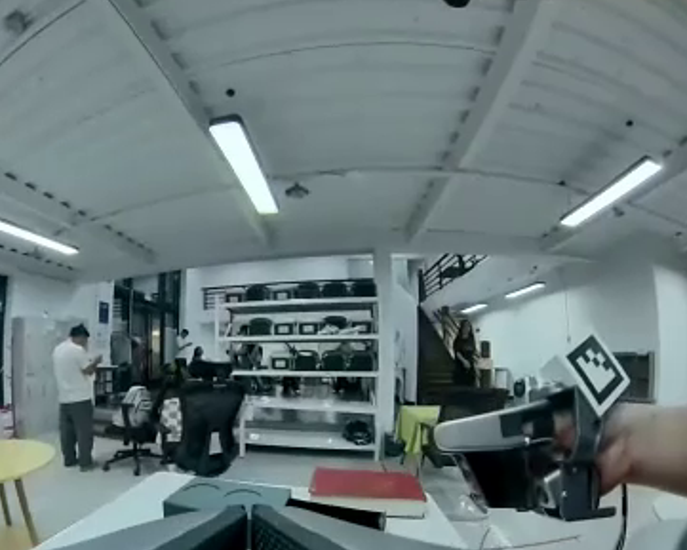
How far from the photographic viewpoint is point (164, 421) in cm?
195.1

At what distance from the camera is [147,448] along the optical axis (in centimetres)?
231.0

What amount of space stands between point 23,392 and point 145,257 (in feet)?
9.063

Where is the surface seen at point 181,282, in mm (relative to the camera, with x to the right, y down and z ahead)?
(-3225, 15, 5314)

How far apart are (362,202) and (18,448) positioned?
3.623 meters

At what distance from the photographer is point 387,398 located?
333.6 cm

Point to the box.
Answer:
[225, 499]

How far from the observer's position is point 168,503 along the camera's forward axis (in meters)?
0.359

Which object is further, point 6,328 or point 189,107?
point 6,328

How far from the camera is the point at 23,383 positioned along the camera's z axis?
213.2 cm

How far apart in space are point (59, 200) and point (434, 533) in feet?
12.584

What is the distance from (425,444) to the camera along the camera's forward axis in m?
2.173

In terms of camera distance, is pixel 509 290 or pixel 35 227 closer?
pixel 35 227

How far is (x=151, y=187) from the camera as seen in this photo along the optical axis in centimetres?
251.1

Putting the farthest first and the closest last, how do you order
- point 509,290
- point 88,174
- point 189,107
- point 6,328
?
point 509,290
point 6,328
point 88,174
point 189,107

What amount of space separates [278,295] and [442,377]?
12.689 ft

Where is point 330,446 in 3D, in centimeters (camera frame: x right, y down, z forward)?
(-5.4, 190.6, 292.3)

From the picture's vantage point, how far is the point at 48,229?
250.5 centimetres
